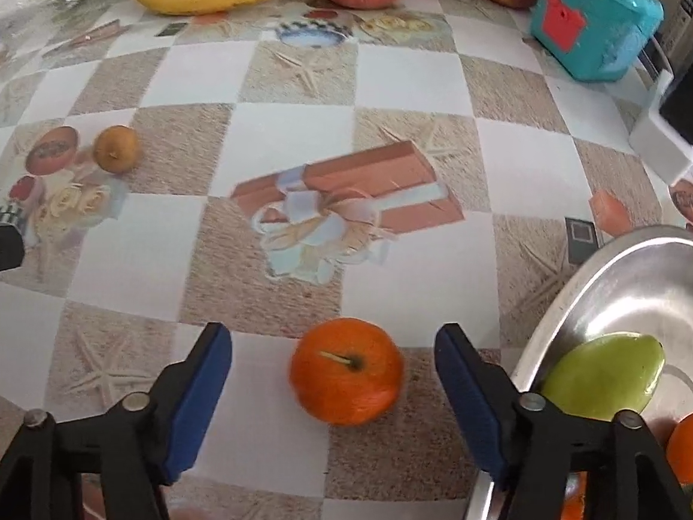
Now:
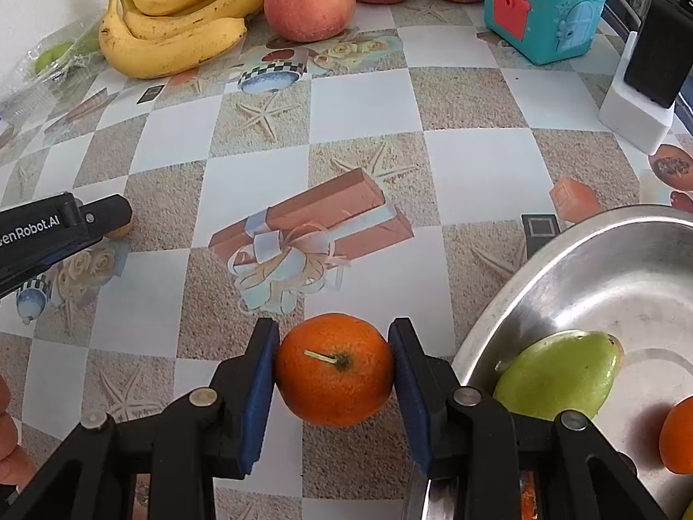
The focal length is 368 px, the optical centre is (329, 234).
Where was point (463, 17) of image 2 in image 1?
[508, 19]
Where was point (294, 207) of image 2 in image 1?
[335, 168]
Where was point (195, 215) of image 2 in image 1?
[215, 160]
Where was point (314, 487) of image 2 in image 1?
[339, 486]
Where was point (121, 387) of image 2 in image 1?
[101, 351]
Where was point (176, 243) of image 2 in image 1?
[189, 189]
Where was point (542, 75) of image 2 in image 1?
[580, 90]
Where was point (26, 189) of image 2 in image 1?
[12, 112]
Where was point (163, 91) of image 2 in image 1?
[186, 28]
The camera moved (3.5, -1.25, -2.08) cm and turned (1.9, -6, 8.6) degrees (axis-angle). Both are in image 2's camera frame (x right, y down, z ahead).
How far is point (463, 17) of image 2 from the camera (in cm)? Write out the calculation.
In image 1: (508, 19)
Lens distortion: too large to triangulate
Estimated depth ≈ 25.6 cm
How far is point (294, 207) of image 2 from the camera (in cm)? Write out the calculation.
In image 1: (335, 168)
Lens distortion: small
Corrected for the turn = (335, 168) rotated by (-1.9, 6, -8.6) degrees = (364, 177)
Parallax in x = 364 − 294 = 70 px
Pixels from centre = 364 − 329 = 35 px
Depth = (focal length × move right − pixels from centre × move ahead) ÷ parallax = (368 × 3.5 − 35 × (-2.08)) ÷ 70 = (1288 − (-72.8)) ÷ 70 = 1360.8 ÷ 70 = 19.4 cm
